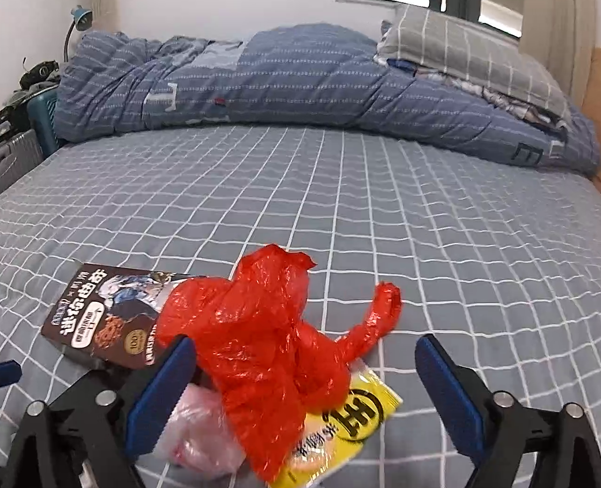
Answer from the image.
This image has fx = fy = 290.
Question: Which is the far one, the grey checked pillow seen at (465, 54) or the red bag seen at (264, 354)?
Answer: the grey checked pillow

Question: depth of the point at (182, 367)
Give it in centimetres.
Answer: 9.1 centimeters

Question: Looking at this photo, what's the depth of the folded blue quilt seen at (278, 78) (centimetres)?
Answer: 65.3 centimeters

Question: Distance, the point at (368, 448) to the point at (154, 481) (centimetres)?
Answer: 15.3 centimeters

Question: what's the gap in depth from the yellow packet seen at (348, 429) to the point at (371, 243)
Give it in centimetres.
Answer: 18.1 centimeters

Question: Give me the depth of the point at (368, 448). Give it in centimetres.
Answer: 15.7 centimeters

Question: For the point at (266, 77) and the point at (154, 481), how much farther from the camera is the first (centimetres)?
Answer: 52.7 centimeters

